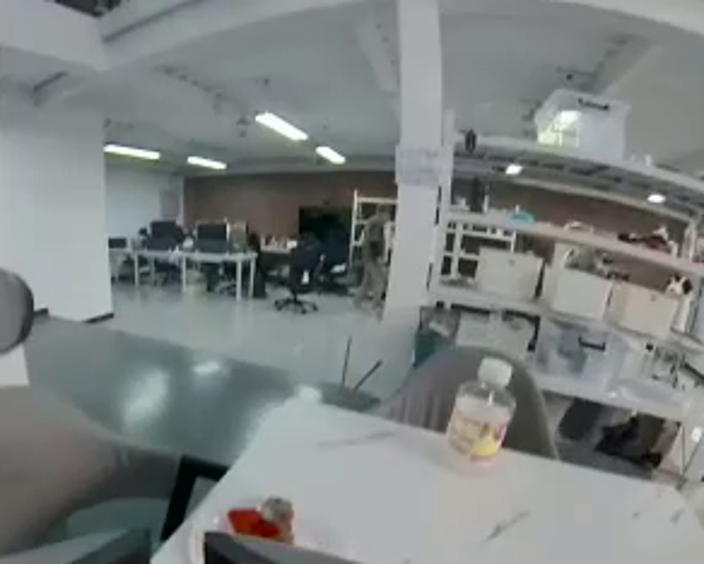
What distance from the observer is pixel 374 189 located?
6.849 m

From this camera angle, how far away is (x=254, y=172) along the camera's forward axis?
20.587 feet

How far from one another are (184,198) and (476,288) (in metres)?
5.300

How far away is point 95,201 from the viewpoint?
3839 mm

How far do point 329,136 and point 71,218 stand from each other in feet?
13.742

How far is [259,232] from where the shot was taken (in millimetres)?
6384

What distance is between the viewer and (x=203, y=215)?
6.098m

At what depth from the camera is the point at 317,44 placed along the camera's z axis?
10.240 ft

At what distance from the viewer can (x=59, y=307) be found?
3.323 m

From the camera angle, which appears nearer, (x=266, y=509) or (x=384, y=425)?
(x=266, y=509)

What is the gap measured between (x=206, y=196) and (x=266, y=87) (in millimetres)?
2668

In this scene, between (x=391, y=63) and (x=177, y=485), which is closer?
(x=177, y=485)

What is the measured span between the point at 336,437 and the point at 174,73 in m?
4.038

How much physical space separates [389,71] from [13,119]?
12.278ft

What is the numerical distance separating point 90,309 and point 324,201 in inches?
170.04

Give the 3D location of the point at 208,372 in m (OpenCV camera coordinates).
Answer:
(-1.082, 0.695, 2.626)

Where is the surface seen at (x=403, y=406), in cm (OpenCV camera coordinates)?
(12.9, 27.6, 84.8)

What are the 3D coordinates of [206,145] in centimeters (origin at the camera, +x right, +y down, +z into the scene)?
(-221.2, -234.3, 568.7)

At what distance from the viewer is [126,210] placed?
16.940 ft

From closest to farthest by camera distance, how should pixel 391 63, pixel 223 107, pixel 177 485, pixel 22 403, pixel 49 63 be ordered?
pixel 22 403 < pixel 177 485 < pixel 49 63 < pixel 391 63 < pixel 223 107

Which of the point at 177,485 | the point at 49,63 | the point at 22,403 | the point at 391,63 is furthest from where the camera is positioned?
the point at 391,63

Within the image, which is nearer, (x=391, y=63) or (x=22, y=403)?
(x=22, y=403)

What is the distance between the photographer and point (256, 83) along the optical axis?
385.6 centimetres
